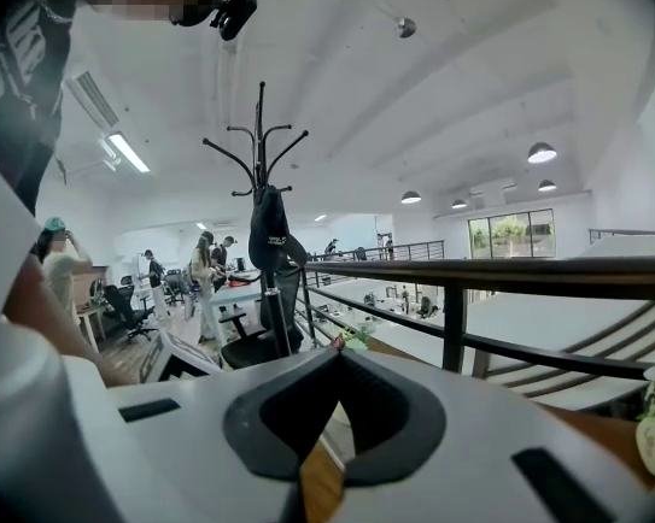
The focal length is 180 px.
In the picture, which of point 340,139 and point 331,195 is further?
point 331,195

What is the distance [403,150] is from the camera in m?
3.790

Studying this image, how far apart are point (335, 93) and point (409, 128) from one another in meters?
1.766

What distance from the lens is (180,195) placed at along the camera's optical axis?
11.122 ft

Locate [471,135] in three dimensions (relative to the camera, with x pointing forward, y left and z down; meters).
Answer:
(2.849, -3.121, -2.804)

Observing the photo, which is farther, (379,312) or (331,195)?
(331,195)

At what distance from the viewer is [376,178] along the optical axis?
478.8cm

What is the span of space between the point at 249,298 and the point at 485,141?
18.272 feet

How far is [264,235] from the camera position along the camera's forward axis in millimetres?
540

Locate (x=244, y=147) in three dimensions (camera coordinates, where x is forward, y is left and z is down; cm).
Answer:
(317.6, 170.0, -228.7)

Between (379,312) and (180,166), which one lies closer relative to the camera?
(379,312)

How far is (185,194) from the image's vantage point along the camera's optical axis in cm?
342.7

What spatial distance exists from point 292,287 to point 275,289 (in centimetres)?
81.2

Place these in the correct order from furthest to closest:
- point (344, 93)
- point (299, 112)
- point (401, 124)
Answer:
point (401, 124)
point (299, 112)
point (344, 93)

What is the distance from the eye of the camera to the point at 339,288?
4.758m

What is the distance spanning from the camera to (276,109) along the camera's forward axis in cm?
246.6

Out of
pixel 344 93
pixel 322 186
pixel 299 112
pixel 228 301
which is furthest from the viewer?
pixel 322 186

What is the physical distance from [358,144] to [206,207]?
375.9cm

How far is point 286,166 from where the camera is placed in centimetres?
397.0

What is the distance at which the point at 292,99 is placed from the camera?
231.8 centimetres

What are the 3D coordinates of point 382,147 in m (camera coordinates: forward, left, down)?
(3.782, -1.284, -2.707)

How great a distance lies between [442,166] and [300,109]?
3.991 m

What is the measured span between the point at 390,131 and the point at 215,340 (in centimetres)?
499.2
